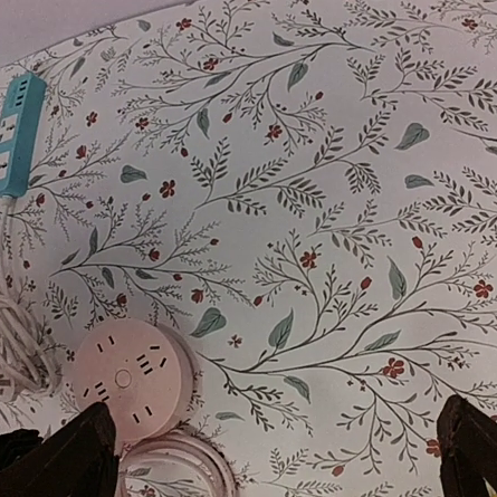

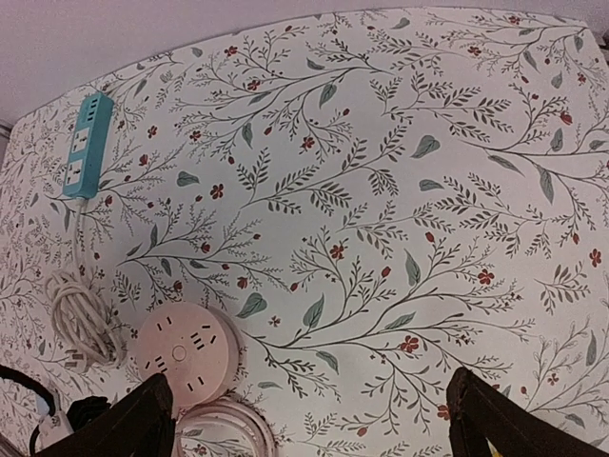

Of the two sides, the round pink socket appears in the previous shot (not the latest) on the left.
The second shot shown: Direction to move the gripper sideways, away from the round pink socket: right.
